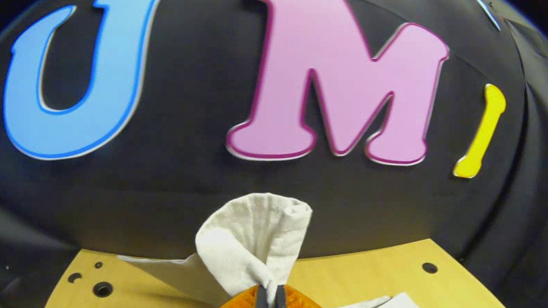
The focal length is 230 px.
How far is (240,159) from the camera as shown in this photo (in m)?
0.30

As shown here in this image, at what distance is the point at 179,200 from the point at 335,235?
12.92 inches

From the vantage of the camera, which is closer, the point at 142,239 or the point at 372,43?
the point at 372,43

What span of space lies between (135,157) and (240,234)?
8.10 inches

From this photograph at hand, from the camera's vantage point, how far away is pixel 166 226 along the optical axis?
341 millimetres

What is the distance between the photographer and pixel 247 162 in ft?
0.99

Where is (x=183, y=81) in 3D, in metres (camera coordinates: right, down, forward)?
(-0.106, -0.102, 0.237)

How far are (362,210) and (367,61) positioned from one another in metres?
0.31

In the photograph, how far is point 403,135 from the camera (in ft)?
1.07

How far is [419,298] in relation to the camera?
336mm

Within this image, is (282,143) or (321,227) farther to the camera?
(321,227)

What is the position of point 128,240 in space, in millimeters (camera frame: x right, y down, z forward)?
(-306, 190, 354)

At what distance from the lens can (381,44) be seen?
25.5 cm

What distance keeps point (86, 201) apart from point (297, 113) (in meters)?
0.39

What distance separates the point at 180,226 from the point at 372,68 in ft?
1.38

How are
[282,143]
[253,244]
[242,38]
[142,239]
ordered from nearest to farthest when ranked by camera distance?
[253,244], [242,38], [282,143], [142,239]

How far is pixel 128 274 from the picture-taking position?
0.36 metres

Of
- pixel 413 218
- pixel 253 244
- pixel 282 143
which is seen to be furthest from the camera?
pixel 413 218

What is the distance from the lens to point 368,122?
0.30 meters

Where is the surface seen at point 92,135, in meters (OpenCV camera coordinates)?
(-0.245, -0.042, 0.226)

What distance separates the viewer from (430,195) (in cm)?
42.6

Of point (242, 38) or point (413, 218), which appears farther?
point (413, 218)

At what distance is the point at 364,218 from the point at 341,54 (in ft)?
1.17
